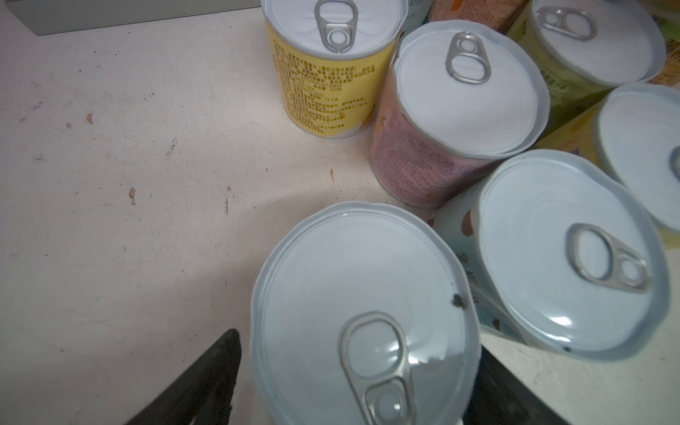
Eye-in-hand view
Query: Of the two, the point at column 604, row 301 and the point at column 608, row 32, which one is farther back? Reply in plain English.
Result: The point at column 608, row 32 is farther.
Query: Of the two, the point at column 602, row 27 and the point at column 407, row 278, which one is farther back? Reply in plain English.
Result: The point at column 602, row 27 is farther.
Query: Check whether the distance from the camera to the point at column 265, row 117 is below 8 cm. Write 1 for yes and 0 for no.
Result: 0
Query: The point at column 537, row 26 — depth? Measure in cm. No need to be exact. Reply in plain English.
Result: Its depth is about 13 cm.
